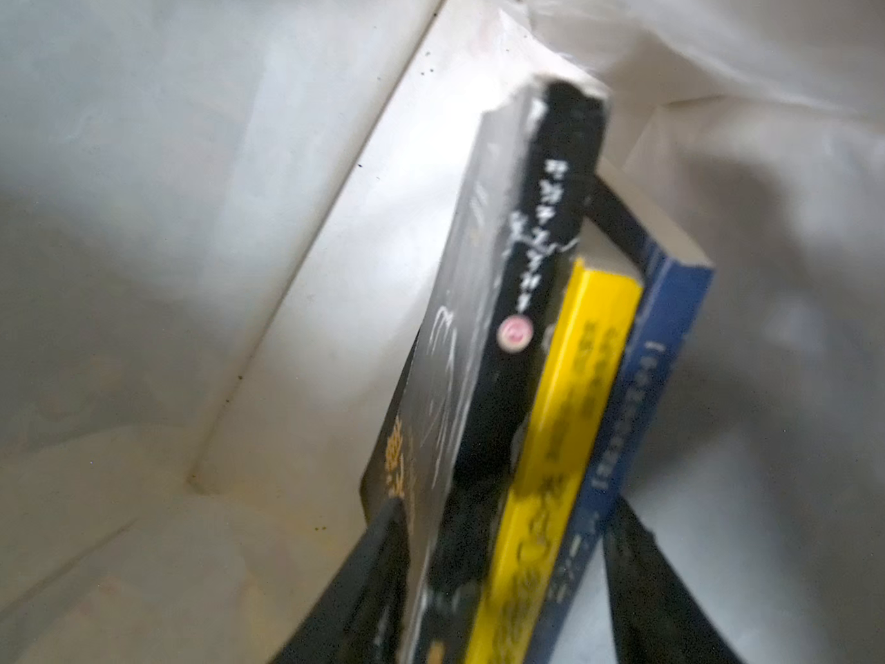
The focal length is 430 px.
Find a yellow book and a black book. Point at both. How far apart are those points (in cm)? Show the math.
Yellow book: pixel (607, 281), depth ≈ 7.1 cm
Black book: pixel (465, 393), depth ≈ 7.9 cm
Offset across the image ≈ 3.1 cm
Depth offset = 7.9 − 7.1 = 0.8 cm
Distance = √(offset across the image² + depth offset²) = √(3.1² + 0.8²) = 3.2 cm
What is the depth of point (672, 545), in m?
0.174
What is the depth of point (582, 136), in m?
0.071
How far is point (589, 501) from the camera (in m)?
0.081
